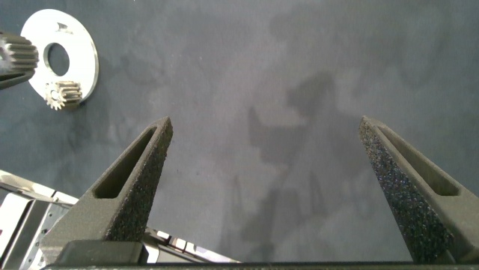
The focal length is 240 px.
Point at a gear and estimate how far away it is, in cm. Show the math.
Pixel: (62, 91)
Edge pixels: (61, 81), (64, 107)
Apparent span = sqrt((64 - 61)^2 + (107 - 81)^2) = 26 px
True span: about 3.8 cm
Depth = focal length * true span / apparent span = 240 * 3.8 / 26 = 35.1 cm
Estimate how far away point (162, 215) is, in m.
0.39
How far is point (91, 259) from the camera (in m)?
0.06
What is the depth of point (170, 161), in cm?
36.5
